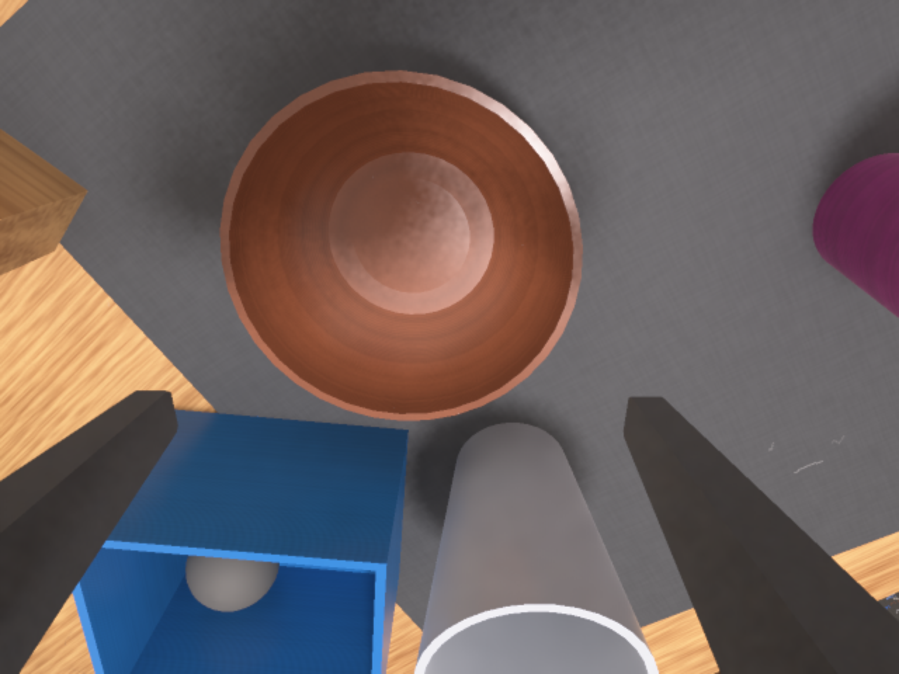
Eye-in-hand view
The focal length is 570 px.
- What's the straight-line gap from fingertip to the bin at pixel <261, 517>? I need it in inches.
- Roughly 4.5 in.
- How far forward is the bowl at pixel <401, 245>, measured from the fingertips along where the gripper points? I need it in inches.
- Roughly 4.4 in.
- Measured only along the gripper's pointing direction, how far away from the fingertips is the ball? I need it in inches.
- Roughly 3.2 in.
- How far does the spot at pixel <579, 263> sit from the gripper fingertips? I need it in inches.
- Roughly 3.6 in.
- In gripper-forward terms, how far away is the cup at <524, 565> from the tips? I need it in inches.
- Roughly 0.9 in.
- quick one: wrist camera frame, up or down for the fingers to point at the cup at <524, 565>
- Down.
